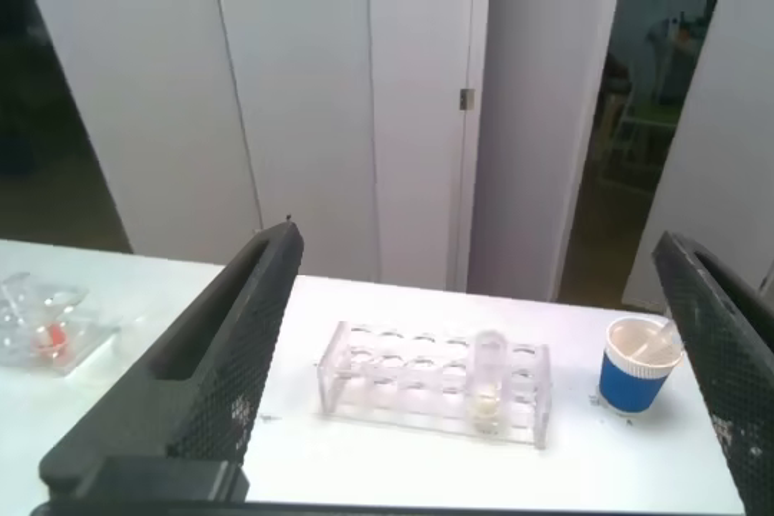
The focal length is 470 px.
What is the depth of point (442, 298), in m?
0.68
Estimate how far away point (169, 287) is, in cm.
69.0
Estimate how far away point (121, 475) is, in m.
0.06
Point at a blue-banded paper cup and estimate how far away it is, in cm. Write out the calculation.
Pixel: (632, 379)
Edge pixels: (606, 401), (658, 322)
Size in pixels = sqrt((658 - 606)^2 + (401 - 322)^2) = 95 px
Actual size ≈ 10.5 cm
Depth = focal length * actual size / size in pixels = 470 * 10.5 / 95 = 51.9 cm
